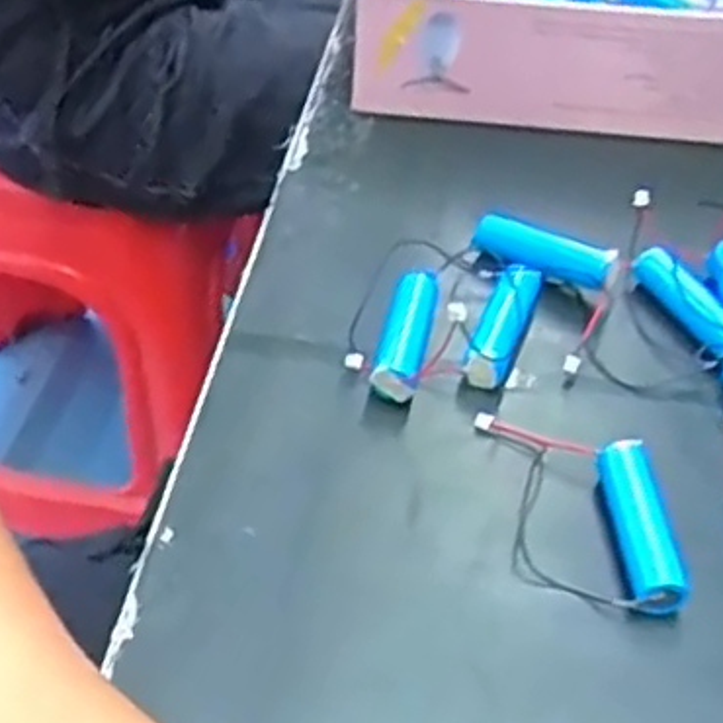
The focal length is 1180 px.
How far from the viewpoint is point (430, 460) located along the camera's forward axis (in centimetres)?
36.5

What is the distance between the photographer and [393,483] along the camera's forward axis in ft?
1.175

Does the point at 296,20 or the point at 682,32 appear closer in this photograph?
the point at 682,32

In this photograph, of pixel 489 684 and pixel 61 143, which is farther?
pixel 61 143

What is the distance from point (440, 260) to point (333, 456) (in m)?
0.084

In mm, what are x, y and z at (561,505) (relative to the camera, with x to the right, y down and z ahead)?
(58, 42, 351)

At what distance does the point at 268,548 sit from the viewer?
1.088 feet

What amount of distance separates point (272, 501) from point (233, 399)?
0.146 feet

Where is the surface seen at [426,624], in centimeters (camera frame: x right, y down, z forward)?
(1.7, 6.9, 31.8)

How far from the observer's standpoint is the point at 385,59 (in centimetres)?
47.8

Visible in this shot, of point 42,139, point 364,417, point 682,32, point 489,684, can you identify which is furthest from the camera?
point 42,139

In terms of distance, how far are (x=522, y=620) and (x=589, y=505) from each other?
0.153 ft

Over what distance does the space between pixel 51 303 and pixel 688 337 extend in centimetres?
75.9

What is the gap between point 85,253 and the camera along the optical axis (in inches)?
40.29

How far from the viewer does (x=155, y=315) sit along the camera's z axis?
1.108m

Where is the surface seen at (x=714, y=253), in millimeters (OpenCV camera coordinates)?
(123, -38, 417)

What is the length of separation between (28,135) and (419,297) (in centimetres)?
58.1

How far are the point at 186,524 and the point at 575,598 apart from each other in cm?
10.9

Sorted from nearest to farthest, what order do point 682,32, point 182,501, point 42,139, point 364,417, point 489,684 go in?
point 489,684 → point 182,501 → point 364,417 → point 682,32 → point 42,139

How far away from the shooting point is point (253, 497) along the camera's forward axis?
1.131ft

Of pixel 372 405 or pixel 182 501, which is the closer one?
pixel 182 501

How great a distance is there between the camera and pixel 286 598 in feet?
1.054

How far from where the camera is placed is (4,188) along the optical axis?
3.263 ft
